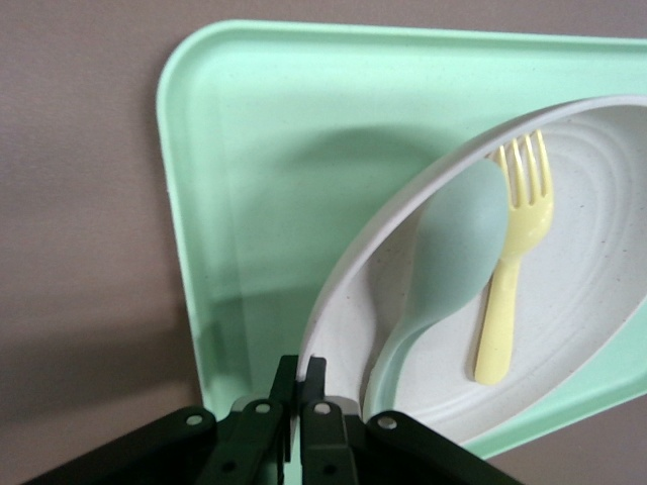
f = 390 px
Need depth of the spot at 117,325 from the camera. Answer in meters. 0.170 m
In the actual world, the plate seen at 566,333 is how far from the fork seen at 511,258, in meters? 0.085 m
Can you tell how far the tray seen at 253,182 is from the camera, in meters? 0.172 m
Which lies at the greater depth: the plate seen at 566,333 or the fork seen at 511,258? The plate
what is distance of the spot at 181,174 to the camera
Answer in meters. 0.157 m
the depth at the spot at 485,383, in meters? 0.222 m
